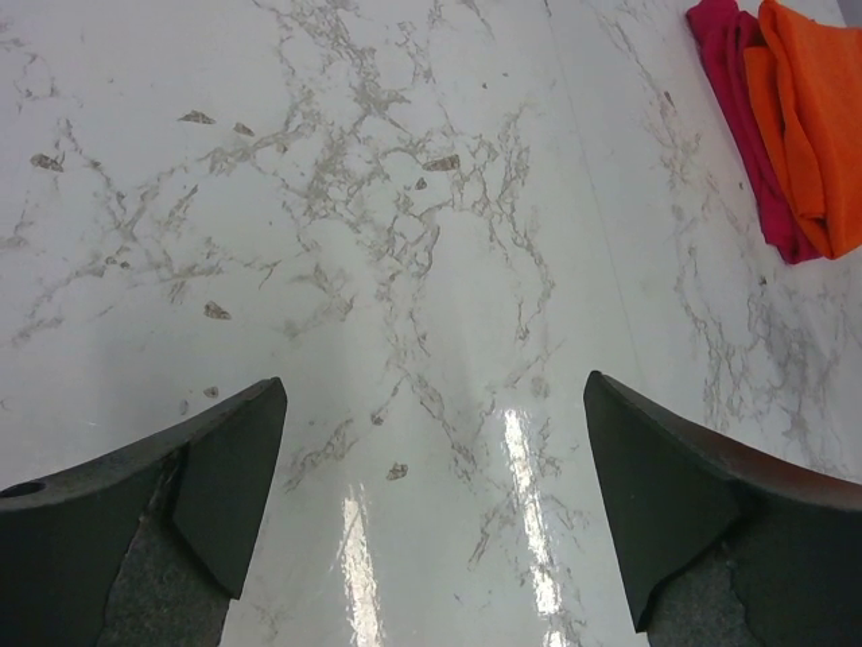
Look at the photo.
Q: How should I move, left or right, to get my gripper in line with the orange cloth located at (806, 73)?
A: right
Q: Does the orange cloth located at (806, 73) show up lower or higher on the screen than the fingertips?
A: Higher.
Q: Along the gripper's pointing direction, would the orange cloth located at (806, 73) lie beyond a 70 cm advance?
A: Nope.
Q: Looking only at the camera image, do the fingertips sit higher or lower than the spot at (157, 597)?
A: Higher.
